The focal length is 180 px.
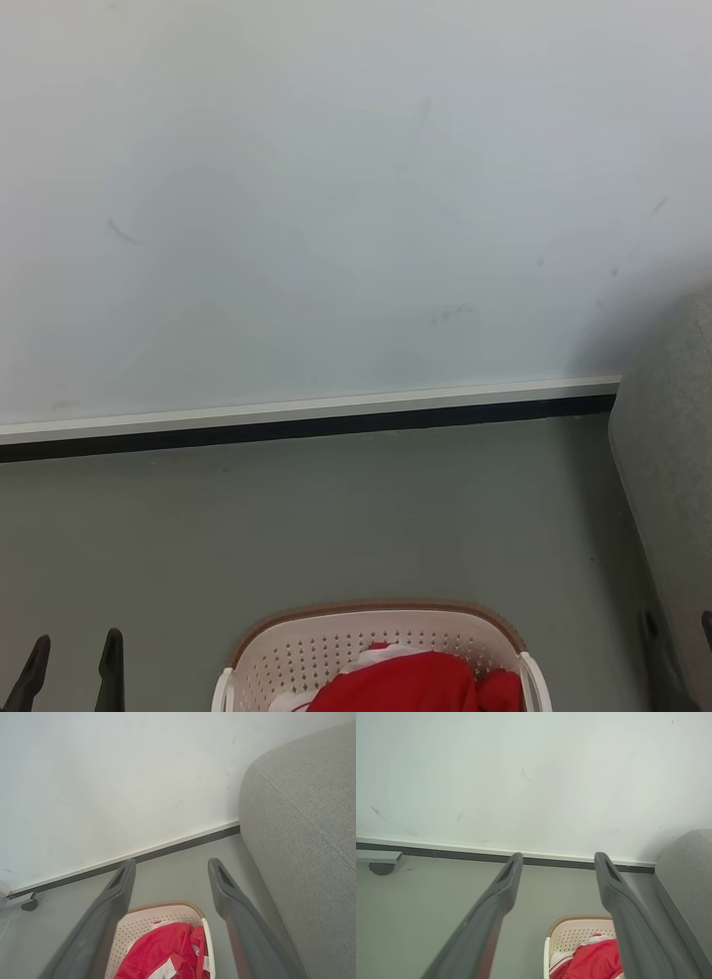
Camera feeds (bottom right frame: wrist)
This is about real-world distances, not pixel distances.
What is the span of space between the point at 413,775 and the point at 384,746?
99mm

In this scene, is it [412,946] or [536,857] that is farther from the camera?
[536,857]

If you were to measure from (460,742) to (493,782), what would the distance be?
0.438ft

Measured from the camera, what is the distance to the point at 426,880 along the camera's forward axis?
67.0 centimetres

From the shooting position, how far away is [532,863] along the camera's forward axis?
782 millimetres

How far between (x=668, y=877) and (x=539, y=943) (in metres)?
0.509

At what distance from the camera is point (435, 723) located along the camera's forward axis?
0.508 meters

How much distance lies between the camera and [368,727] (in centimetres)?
51.3

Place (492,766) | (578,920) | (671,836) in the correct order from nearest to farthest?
(578,920) → (492,766) → (671,836)

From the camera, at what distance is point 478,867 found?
2.441 feet

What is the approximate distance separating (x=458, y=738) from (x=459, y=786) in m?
0.137

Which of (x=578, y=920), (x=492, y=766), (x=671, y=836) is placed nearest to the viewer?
(x=578, y=920)

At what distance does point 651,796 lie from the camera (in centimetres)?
60.8

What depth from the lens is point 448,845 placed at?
0.720m

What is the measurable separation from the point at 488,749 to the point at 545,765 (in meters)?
0.168

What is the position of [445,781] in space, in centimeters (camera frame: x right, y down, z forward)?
(-27.2, -19.7, 59.4)

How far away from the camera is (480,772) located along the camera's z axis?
0.577 m

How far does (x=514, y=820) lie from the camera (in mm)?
667

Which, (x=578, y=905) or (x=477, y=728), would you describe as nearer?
(x=477, y=728)

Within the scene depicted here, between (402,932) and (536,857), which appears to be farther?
(536,857)

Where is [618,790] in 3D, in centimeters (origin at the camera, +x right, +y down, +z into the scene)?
(29.0, -19.3, 59.9)

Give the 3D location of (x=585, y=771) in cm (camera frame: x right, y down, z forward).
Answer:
(16.5, -23.7, 56.8)

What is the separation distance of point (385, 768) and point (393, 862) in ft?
0.953
